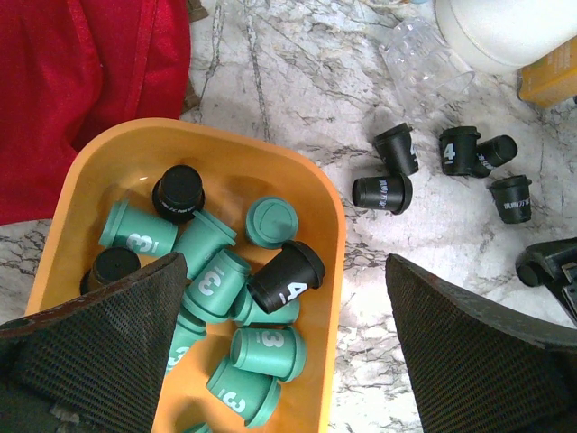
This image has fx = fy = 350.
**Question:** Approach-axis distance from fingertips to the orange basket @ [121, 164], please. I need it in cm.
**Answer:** Roughly 8.7 cm

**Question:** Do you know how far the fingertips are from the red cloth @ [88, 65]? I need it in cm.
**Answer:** Roughly 19.6 cm

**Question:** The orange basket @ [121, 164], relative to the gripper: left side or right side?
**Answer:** Left

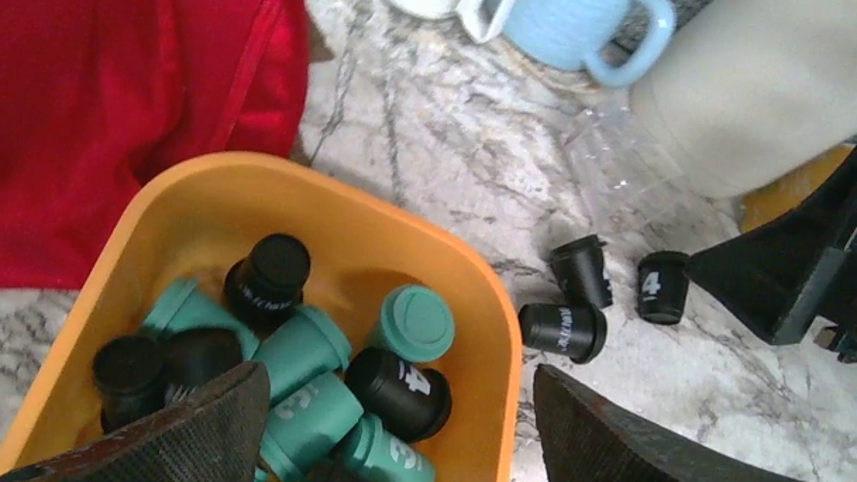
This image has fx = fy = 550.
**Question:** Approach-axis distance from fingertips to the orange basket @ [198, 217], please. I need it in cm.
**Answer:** Roughly 9.5 cm

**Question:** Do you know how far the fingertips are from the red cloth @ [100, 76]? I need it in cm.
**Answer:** Roughly 19.2 cm

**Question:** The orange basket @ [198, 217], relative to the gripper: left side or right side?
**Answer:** Left

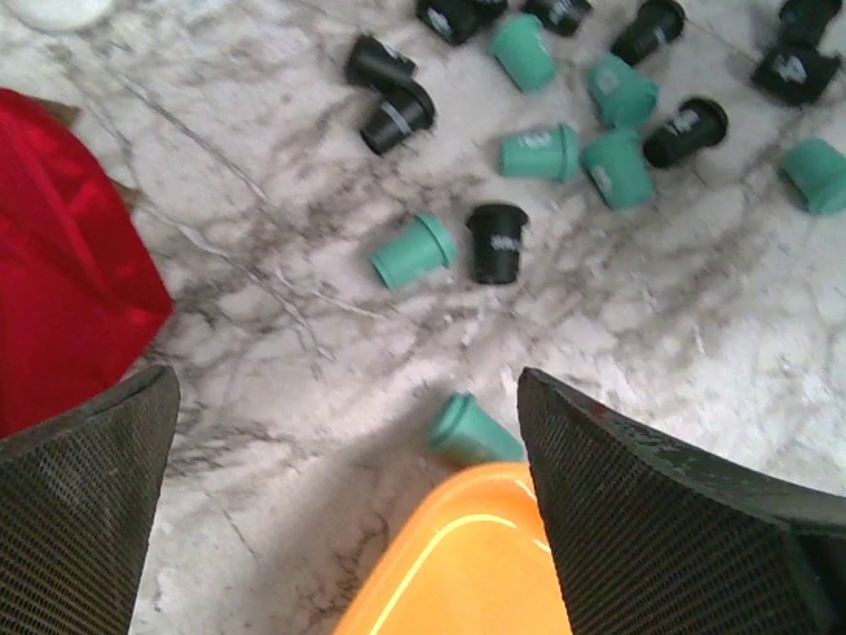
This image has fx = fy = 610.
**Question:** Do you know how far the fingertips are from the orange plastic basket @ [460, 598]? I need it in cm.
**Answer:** Roughly 19.7 cm

